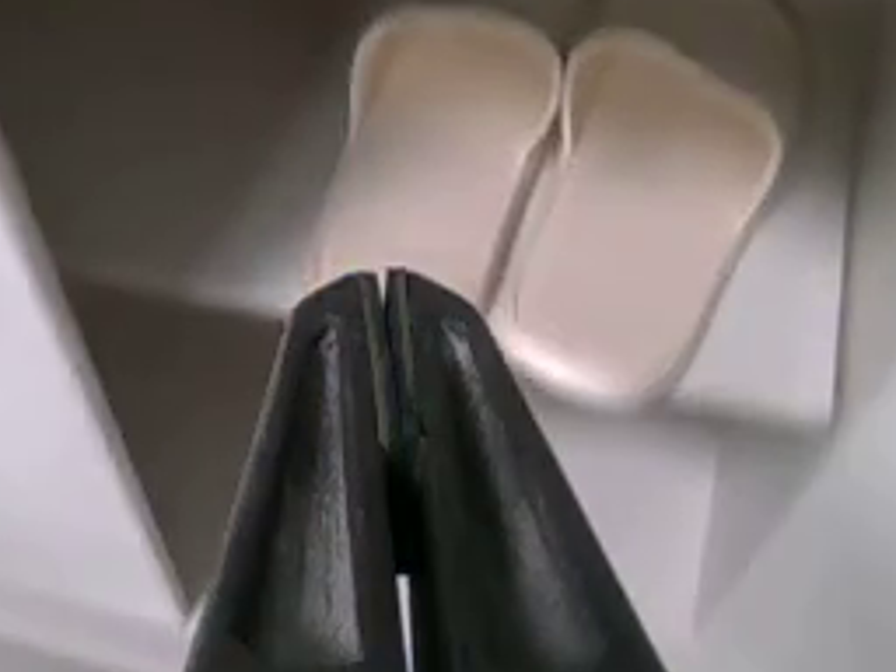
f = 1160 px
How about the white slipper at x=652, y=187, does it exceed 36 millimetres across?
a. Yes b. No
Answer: a
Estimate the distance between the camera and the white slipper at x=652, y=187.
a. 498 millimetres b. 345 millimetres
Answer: a
